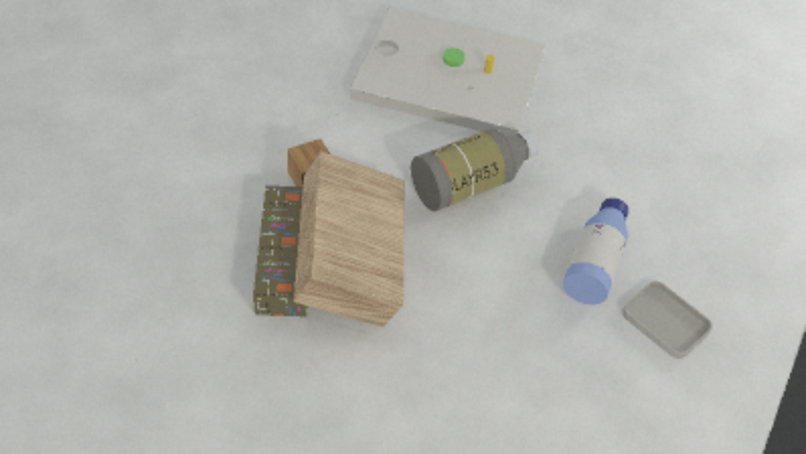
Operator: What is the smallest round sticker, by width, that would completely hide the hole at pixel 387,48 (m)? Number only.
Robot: 0.029
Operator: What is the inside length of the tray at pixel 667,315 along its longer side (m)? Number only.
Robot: 0.074
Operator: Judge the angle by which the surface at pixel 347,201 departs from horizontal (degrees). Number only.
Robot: 24
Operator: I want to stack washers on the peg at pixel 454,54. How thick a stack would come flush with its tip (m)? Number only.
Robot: 0.008
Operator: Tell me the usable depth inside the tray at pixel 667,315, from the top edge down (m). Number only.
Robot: 0.008
